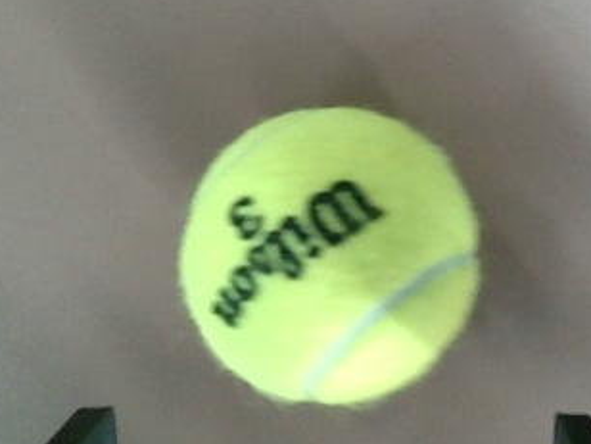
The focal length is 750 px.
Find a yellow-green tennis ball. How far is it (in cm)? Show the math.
Position in the image: (329, 268)
Opposite edges: (328, 108), (328, 402)
Apparent span = 402 - 108 = 294 px
Physical span: about 6.0 cm
Distance = focal length * physical span / apparent span = 750 * 6.0 / 294 = 15.3 cm
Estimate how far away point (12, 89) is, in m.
0.210
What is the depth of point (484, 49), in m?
0.191
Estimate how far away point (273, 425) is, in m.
0.228
